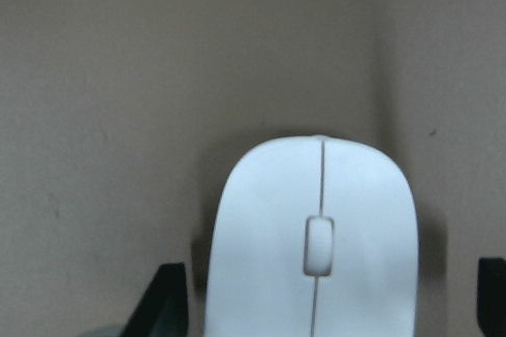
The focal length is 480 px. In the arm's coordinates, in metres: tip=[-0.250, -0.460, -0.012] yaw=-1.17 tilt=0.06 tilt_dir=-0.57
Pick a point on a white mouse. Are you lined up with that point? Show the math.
White mouse: pixel (312, 254)
Spot straight below the gripper: (328, 271)
Error right in the picture ≈ -0.008 m
Error up in the picture ≈ 0.017 m
Picture right, in the arm's axes = (cos(yaw), sin(yaw)) = (cos(-1.17), sin(-1.17)) = (0.390, -0.921)
Picture up, in the arm's axes = (-sin(yaw), cos(yaw)) = (0.921, 0.390)
Move = error right * picture right + error up * picture up = -0.008 * (0.390, -0.921) + 0.017 * (0.921, 0.390) = (0.013, 0.014) m
New position = tip + move = (-0.250, -0.460) + (0.013, 0.014) = (-0.237, -0.446) m
Distance to move = sqrt(0.013^2 + 0.014^2) = 0.019 m
Lined up (within 0.02 m)? 0.019 < 0.02, so yes
